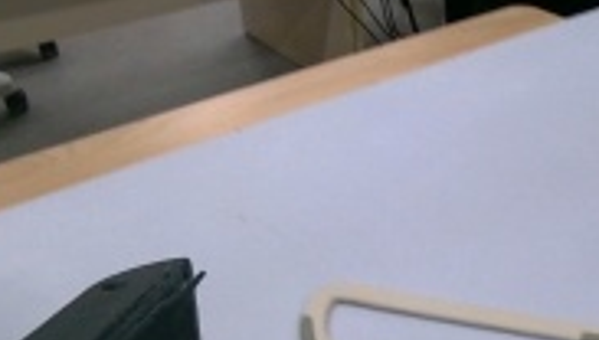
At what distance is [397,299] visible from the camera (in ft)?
1.15

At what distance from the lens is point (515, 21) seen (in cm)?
70.5

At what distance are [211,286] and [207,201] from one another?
80mm

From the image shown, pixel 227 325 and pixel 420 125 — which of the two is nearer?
pixel 227 325

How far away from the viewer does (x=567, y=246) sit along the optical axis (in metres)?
0.38

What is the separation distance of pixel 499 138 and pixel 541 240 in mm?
117

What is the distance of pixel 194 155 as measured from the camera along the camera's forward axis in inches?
19.51

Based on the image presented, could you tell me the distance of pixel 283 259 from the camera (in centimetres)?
39.2

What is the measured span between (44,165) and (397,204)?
0.26 m

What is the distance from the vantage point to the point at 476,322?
33.1 cm

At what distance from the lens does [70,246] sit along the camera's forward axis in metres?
0.42

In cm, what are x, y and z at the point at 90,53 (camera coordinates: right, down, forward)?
(-57.7, -32.2, 222.4)

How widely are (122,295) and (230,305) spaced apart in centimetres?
28.4

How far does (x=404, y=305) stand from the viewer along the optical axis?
1.137 feet

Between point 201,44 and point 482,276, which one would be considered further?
point 201,44

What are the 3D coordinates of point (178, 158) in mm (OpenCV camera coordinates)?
(-76, -6, 494)

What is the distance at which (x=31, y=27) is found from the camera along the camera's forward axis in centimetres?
148.0

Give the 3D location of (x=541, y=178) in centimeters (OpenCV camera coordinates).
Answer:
(15.4, 0.4, 43.7)

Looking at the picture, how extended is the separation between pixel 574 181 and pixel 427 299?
0.15m

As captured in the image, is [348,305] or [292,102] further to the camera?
[292,102]

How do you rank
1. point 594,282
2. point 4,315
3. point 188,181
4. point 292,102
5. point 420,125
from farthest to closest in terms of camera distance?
point 292,102 → point 420,125 → point 188,181 → point 4,315 → point 594,282

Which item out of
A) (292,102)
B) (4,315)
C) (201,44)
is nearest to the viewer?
(4,315)

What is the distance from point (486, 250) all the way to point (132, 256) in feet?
0.63
